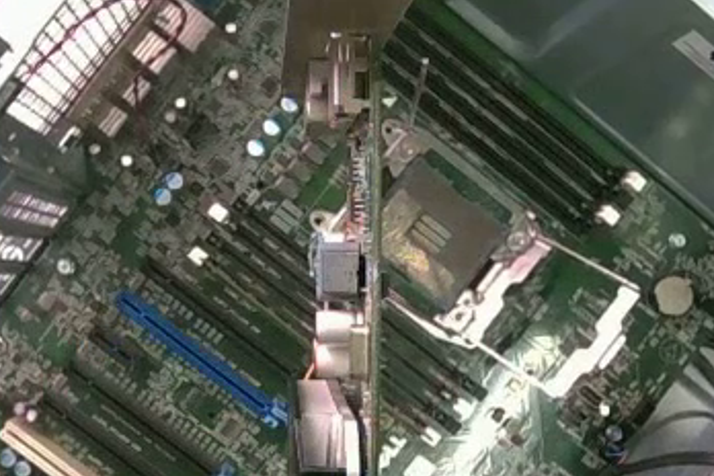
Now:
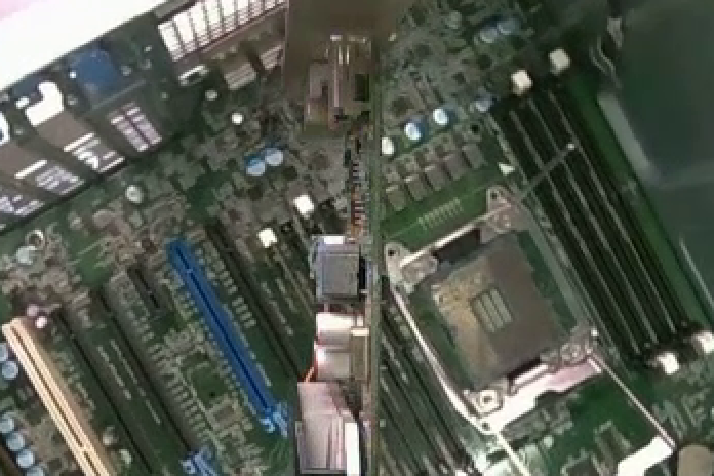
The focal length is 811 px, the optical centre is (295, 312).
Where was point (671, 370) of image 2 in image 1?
[614, 220]
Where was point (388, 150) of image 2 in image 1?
[275, 130]
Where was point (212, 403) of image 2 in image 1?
[214, 422]
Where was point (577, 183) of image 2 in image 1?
[458, 86]
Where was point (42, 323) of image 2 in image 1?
[32, 415]
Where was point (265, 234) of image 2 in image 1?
[195, 253]
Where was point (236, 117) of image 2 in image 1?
[126, 160]
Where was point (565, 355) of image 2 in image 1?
[513, 247]
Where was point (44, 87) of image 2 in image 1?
out of view
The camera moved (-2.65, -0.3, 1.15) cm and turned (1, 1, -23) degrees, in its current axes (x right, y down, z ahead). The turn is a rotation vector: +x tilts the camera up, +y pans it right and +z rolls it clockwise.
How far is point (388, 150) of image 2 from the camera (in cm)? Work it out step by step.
Same point in image 1: (275, 130)
Lens distortion: small
Without the rotation = (275, 130) rotated by (-1, -1, 23) degrees = (331, 148)
Parallax in x = 331 - 388 = -57 px
Pixels from centre = 331 - 295 = 36 px
Depth = (focal length * move right - pixels from centre * move ahead) / parallax = (811 * (-2.65) - 36 * 1.15) / (-57) = (-2149.15 - 41.4) / (-57) = -2190.55 / (-57) = 38.4 cm
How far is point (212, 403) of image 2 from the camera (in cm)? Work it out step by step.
Same point in image 1: (214, 422)
Lens distortion: small
Without the rotation = (214, 422) rotated by (-1, -1, 23) degrees = (160, 393)
Parallax in x = 160 - 212 = -52 px
Pixels from centre = 160 - 295 = -135 px
Depth = (focal length * move right - pixels from centre * move ahead) / parallax = (811 * (-2.65) - (-135) * 1.15) / (-52) = (-2149.15 - (-155.25)) / (-52) = -1993.9 / (-52) = 38.3 cm
